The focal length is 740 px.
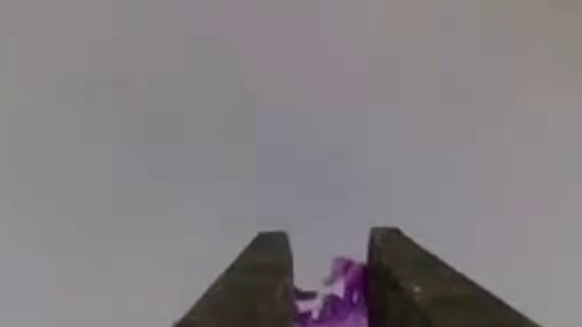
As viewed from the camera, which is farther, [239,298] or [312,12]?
[312,12]

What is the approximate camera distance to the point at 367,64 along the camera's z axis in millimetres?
131

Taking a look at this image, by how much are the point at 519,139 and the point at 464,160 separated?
0.035 ft

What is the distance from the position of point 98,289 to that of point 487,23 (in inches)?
3.38

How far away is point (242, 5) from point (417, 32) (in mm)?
31

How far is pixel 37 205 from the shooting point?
0.133 m

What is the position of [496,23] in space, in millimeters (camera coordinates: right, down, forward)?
(36, -25, 131)

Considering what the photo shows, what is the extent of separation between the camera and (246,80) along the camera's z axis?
130 mm

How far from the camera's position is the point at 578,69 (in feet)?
0.443

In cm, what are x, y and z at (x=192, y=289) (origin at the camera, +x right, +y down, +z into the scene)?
(-1.9, 2.4, 13.9)

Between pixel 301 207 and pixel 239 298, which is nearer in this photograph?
pixel 239 298

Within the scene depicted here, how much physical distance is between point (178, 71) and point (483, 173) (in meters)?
0.059

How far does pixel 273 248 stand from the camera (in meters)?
0.097

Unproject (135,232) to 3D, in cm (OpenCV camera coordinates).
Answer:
(-2.9, 1.3, 13.5)

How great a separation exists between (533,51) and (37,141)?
0.295ft

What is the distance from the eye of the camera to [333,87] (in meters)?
0.132

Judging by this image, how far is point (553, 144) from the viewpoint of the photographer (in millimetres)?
138

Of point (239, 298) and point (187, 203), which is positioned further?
point (187, 203)

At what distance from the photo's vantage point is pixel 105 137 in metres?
0.130

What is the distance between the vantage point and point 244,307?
0.262 feet
